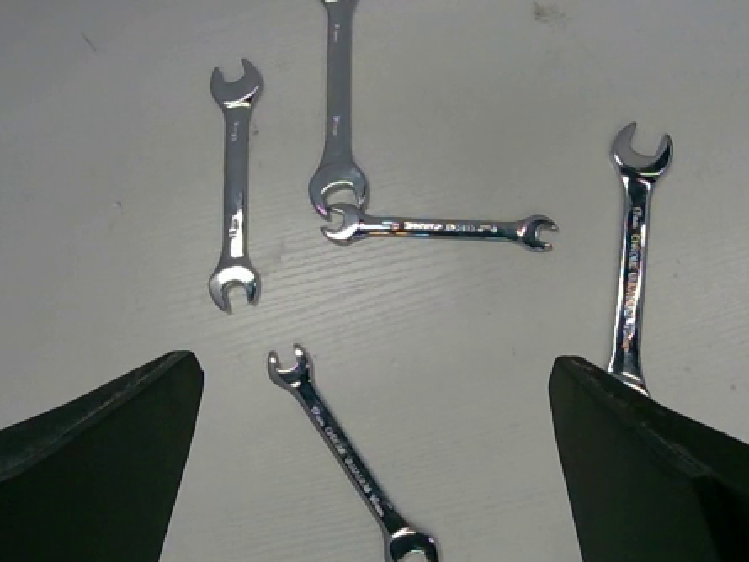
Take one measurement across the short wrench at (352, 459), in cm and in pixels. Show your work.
Actual size ~ 12.1 cm
Endpoints: (294, 365), (411, 553)
Size in pixels = sqrt((411 - 294)**2 + (553 - 365)**2) = 221 px
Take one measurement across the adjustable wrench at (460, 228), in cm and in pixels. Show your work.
Actual size ~ 11.4 cm
Endpoints: (342, 224), (539, 231)
Size in pixels = sqrt((539 - 342)**2 + (231 - 224)**2) = 197 px
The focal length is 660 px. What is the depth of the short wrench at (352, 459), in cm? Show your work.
Distance = focal length * actual size / size in pixels = 660 * 12.1 / 221 = 36.1 cm
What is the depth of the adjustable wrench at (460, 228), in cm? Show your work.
Distance = focal length * actual size / size in pixels = 660 * 11.4 / 197 = 38.2 cm
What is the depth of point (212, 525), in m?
0.367
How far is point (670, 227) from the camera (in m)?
0.371
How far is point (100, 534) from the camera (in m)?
0.102
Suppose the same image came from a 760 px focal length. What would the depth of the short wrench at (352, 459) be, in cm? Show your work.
Distance = focal length * actual size / size in pixels = 760 * 12.1 / 221 = 41.6 cm
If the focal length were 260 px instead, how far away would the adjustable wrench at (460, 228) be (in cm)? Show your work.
Distance = focal length * actual size / size in pixels = 260 * 11.4 / 197 = 15.0 cm
